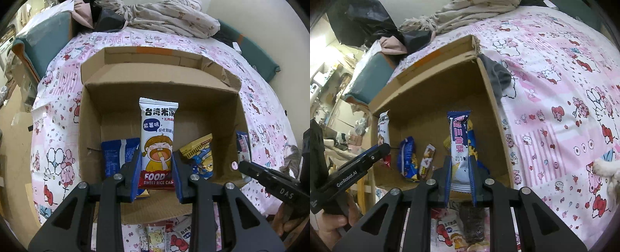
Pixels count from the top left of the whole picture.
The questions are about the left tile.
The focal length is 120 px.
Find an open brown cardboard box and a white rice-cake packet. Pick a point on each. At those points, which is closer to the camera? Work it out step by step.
Open brown cardboard box: at (90, 120), depth: about 15.9 cm
White rice-cake packet: at (158, 143), depth: about 11.6 cm
Compare the depths: 11.6 < 15.9
Closer: white rice-cake packet
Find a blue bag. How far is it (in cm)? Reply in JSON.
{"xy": [116, 155], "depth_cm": 18.8}
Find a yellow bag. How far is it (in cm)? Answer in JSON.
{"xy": [199, 155], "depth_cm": 21.3}
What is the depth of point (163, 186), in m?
0.11
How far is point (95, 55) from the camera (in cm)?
17.9
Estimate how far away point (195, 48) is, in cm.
54.6
